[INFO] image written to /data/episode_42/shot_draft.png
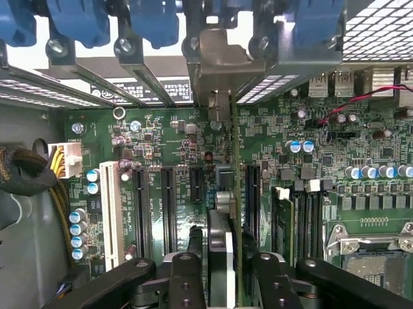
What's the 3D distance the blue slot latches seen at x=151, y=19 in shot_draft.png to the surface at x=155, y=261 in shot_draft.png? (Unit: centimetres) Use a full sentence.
Taking depth into account, the blue slot latches seen at x=151, y=19 in shot_draft.png and the surface at x=155, y=261 in shot_draft.png are 17.2 cm apart.
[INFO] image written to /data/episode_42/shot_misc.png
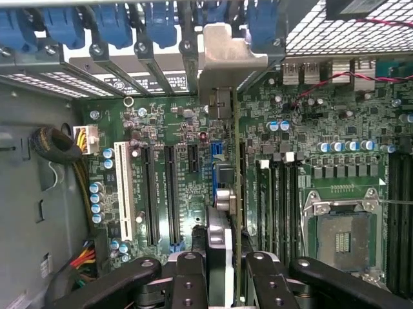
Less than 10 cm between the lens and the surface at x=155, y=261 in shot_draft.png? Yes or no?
no
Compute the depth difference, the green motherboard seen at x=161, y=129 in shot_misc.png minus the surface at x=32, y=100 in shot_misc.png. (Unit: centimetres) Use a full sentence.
The green motherboard seen at x=161, y=129 in shot_misc.png is farther from the camera than the surface at x=32, y=100 in shot_misc.png by 6.0 cm.
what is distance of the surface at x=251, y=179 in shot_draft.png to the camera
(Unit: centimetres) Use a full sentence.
The photo places the surface at x=251, y=179 in shot_draft.png at a depth of 18.0 cm.
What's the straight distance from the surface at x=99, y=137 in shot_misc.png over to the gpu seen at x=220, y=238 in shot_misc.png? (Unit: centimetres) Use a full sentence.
The distance from the surface at x=99, y=137 in shot_misc.png to the gpu seen at x=220, y=238 in shot_misc.png is 15.6 cm.
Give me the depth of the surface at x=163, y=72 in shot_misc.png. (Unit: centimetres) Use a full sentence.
In camera coordinates, the surface at x=163, y=72 in shot_misc.png has a depth of 14.7 cm.
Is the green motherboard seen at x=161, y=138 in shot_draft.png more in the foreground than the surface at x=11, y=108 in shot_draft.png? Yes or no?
no
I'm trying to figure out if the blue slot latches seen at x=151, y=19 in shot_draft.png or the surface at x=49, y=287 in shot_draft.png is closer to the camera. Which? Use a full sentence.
Between the surface at x=49, y=287 in shot_draft.png and the blue slot latches seen at x=151, y=19 in shot_draft.png, the nearer to the camera turns out to be the blue slot latches seen at x=151, y=19 in shot_draft.png.
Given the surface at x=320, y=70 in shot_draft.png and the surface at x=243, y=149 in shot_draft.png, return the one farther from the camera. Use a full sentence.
Of the surface at x=320, y=70 in shot_draft.png and the surface at x=243, y=149 in shot_draft.png, the one farther from the camera is the surface at x=243, y=149 in shot_draft.png.
